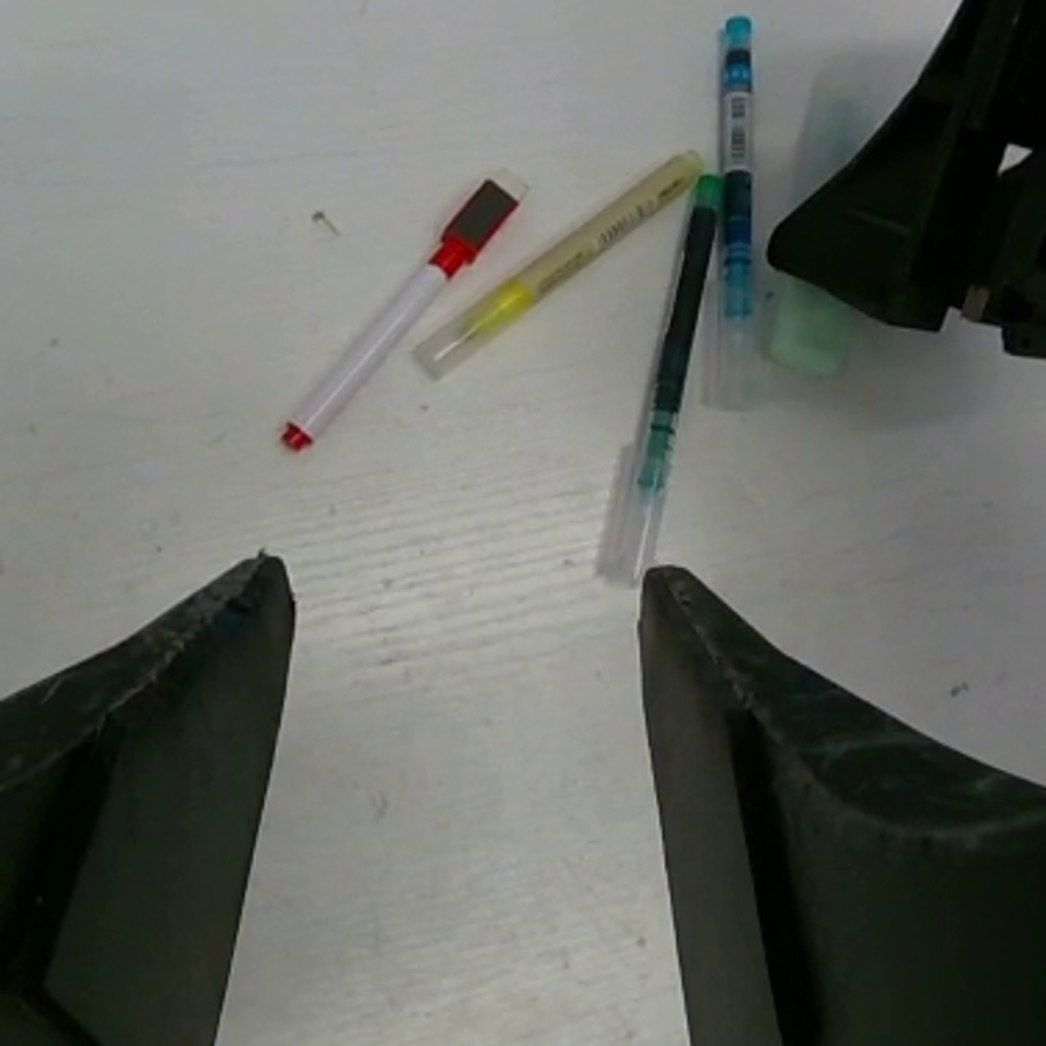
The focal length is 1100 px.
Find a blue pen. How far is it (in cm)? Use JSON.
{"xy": [733, 338], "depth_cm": 36.5}
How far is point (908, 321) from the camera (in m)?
0.292
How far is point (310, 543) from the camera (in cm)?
32.6
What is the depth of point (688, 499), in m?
0.354
